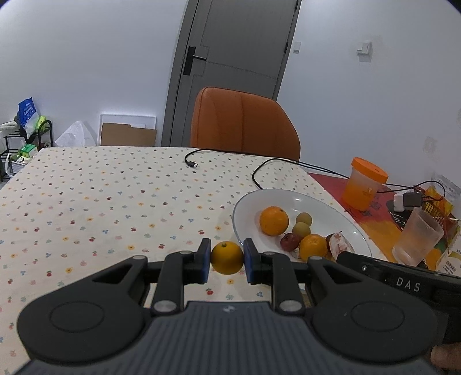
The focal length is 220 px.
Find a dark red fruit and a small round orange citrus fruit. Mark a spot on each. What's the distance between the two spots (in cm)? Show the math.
Dark red fruit: at (289, 241), depth ~ 26.2 cm
Small round orange citrus fruit: at (227, 257), depth ~ 12.6 cm
Difference across the image ~ 8.1 cm
Depth difference = 26.2 - 12.6 = 13.6 cm
Total distance = sqrt(difference across the image**2 + depth difference**2) = sqrt(8.1**2 + 13.6**2) = 15.8 cm
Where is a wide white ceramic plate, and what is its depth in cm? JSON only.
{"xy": [251, 208], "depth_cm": 29.8}
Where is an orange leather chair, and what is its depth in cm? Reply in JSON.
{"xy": [242, 121], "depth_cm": 70.5}
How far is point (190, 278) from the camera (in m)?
0.098
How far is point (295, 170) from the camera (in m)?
0.552
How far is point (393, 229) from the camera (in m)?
0.409
